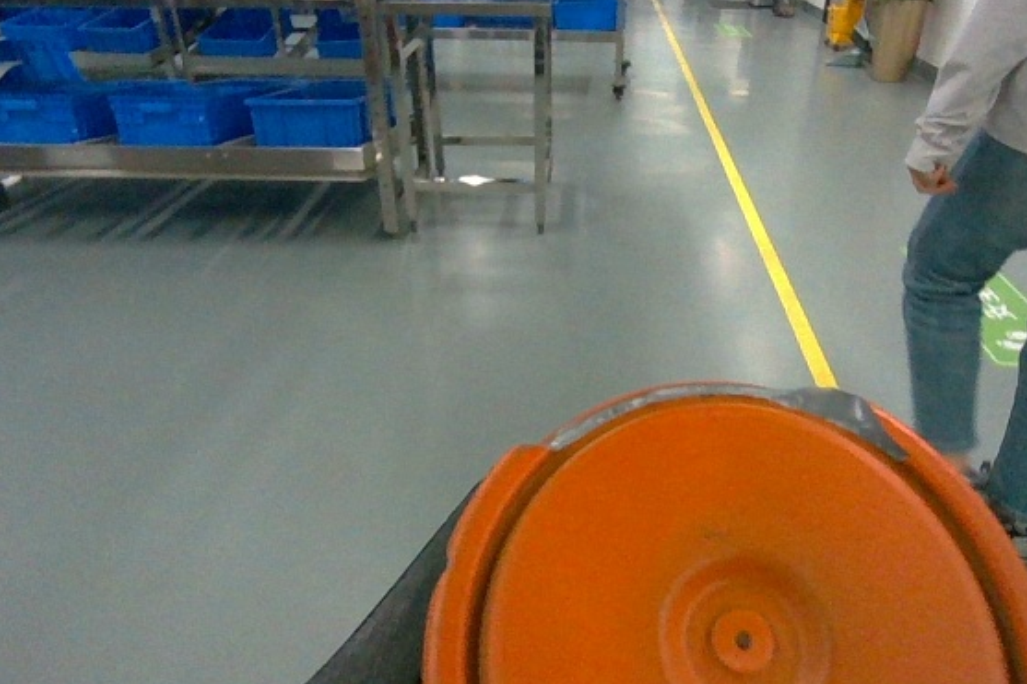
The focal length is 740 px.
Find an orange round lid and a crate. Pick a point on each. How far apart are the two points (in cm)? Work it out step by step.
Orange round lid: at (720, 576), depth ≈ 7.3 cm
Crate: at (163, 113), depth ≈ 233.6 cm
Gap in the image plane ≈ 150.9 cm
Depth gap = 233.6 - 7.3 = 226.3 cm
Straight-line distance = sqrt(gap in the image plane^2 + depth gap^2) = sqrt(150.9^2 + 226.3^2) = 272.0 cm
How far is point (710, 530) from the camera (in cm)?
7.3
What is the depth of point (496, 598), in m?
0.071
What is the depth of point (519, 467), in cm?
7.5
